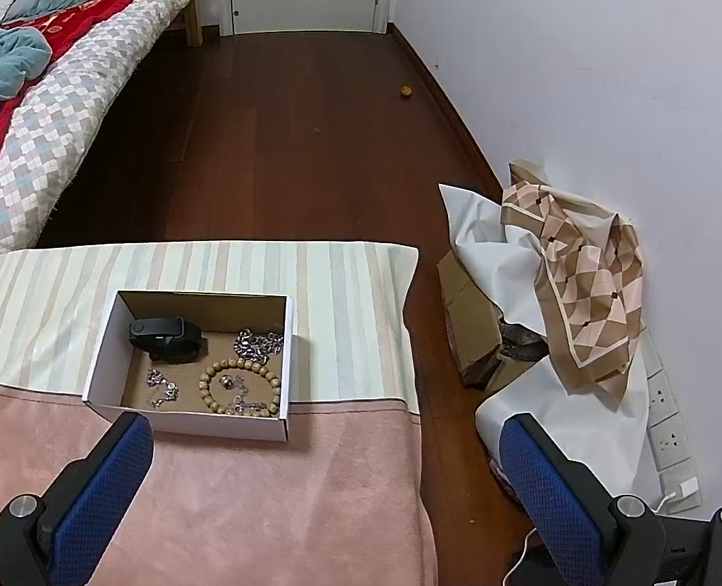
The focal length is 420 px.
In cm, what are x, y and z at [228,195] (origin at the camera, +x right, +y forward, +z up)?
(-39.7, 119.6, 29.7)

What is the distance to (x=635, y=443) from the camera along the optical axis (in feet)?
2.073

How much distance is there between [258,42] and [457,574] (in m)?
2.378

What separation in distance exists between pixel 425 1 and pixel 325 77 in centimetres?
60.0

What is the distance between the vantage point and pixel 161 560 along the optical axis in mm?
291

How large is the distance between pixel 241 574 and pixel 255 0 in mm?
2425

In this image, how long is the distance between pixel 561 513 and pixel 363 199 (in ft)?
4.000

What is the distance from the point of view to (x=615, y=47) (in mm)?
628

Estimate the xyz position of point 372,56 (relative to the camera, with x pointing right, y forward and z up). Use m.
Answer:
(0.081, 1.887, 1.198)

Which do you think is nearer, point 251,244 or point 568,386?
point 251,244

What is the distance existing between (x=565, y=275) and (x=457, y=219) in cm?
28.7

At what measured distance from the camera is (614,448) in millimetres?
646

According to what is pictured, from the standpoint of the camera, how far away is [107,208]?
1.114 meters

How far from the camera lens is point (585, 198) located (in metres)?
0.804

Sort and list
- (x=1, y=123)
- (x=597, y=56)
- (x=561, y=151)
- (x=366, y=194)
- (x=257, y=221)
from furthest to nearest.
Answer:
1. (x=366, y=194)
2. (x=257, y=221)
3. (x=561, y=151)
4. (x=597, y=56)
5. (x=1, y=123)

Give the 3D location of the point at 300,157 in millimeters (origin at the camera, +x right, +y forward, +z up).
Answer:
(-195, 1333, 450)

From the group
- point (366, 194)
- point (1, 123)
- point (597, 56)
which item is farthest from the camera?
point (366, 194)

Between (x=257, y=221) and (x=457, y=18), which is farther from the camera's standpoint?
(x=457, y=18)

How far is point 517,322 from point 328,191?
716 millimetres

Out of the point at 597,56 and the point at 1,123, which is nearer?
the point at 1,123

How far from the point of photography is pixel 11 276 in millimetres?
433

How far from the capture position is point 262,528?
326mm

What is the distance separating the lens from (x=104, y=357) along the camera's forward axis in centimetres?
33.6
